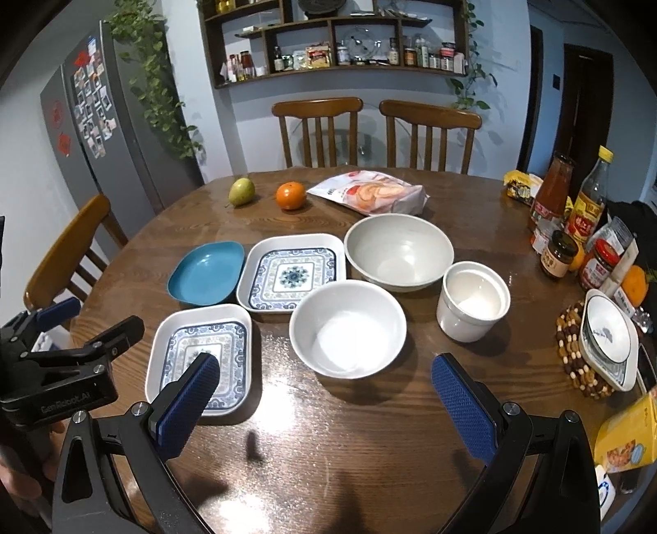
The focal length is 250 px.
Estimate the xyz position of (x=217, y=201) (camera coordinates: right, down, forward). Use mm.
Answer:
(-269, -198, 563)

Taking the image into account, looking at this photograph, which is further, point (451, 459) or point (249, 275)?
point (249, 275)

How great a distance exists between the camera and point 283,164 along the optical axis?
4.651 ft

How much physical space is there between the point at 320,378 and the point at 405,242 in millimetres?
223

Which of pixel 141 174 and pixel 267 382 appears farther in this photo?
pixel 141 174

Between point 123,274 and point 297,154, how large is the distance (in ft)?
3.871

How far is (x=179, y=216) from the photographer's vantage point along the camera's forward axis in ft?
1.782

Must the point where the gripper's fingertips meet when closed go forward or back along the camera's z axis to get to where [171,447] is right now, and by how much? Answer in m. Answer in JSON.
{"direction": "back", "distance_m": 0.068}

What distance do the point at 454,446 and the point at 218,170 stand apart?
5.221 ft

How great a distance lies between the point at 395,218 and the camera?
1.149 feet

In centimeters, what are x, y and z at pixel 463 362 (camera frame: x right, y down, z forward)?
(15.5, 9.1, 24.6)

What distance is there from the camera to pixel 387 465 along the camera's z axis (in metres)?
0.185

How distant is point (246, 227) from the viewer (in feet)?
1.514

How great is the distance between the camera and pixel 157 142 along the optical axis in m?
0.940

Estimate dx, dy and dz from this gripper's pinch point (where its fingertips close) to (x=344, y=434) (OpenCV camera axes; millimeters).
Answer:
(16, 110, 82)

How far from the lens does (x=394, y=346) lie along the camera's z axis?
0.233 m

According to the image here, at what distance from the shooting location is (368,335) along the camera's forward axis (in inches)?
10.96

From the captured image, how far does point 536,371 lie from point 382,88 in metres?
1.349

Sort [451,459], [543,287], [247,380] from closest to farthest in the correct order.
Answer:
[451,459]
[247,380]
[543,287]

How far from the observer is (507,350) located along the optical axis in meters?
0.244

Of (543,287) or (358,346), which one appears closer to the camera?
(358,346)

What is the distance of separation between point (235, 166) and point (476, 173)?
145.0cm

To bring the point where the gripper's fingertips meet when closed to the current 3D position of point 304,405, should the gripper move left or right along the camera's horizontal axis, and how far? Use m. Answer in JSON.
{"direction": "left", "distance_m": 0.023}

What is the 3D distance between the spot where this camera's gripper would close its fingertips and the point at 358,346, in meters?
0.151

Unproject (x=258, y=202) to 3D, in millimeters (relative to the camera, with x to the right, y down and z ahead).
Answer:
(-150, -174, 526)

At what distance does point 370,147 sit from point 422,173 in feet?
2.766

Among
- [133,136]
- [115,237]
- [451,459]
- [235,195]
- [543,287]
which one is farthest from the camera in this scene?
[133,136]
